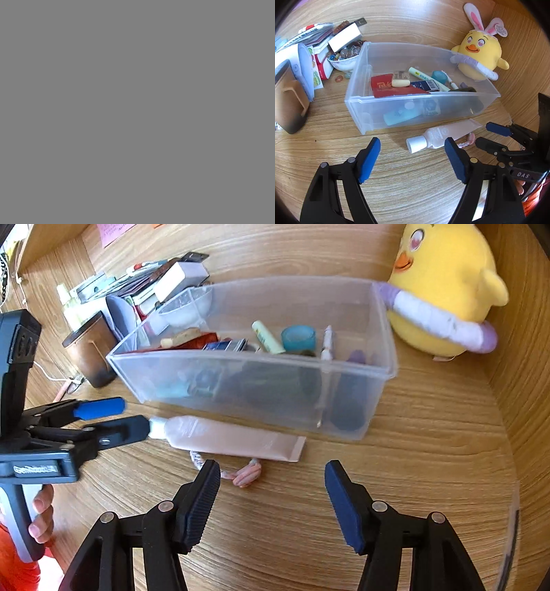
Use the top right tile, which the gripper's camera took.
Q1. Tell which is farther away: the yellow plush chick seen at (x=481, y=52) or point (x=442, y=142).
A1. yellow plush chick seen at (x=481, y=52)

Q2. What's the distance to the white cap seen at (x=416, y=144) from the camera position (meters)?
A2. 0.132

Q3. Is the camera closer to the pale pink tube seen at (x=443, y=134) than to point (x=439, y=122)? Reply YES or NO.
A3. YES.

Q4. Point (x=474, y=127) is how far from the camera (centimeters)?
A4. 16.9

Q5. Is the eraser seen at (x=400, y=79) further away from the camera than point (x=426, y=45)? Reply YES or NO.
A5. NO.

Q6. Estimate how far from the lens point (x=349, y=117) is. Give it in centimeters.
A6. 15.4

